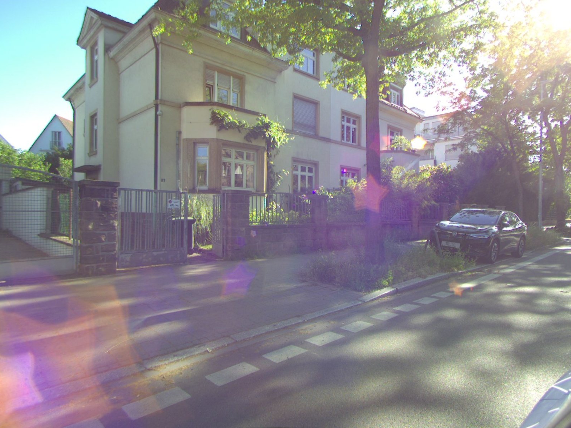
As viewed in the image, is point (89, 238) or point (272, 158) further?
point (272, 158)

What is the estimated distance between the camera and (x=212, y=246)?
414 inches

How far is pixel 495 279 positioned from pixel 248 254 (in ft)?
19.5

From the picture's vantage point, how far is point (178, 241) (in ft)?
27.4

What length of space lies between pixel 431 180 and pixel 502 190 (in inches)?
239

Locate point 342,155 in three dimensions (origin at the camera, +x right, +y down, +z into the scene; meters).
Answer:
(3.30, -3.27, 20.67)

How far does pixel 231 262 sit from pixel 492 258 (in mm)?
7793

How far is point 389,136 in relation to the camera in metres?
24.7

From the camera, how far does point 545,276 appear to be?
8.47 meters

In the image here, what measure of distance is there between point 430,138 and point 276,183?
3041 cm

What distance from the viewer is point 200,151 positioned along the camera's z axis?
1634 cm

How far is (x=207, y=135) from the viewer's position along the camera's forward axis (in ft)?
43.5

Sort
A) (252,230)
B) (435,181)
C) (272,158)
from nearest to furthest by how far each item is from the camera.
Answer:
(252,230) < (272,158) < (435,181)

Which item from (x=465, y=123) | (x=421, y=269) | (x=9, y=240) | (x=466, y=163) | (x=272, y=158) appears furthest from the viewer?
(x=466, y=163)

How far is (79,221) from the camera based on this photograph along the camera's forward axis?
690 centimetres

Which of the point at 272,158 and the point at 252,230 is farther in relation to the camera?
the point at 272,158

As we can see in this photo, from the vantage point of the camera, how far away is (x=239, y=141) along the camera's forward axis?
549 inches

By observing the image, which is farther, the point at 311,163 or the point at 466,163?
the point at 466,163

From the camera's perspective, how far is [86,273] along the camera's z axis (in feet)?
22.3

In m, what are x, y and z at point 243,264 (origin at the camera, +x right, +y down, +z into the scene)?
(-1.00, 1.15, 8.40)

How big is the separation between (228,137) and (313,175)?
269 inches

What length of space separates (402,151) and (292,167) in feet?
29.8

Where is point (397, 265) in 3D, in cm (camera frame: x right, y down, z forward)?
(248, 110, 794)
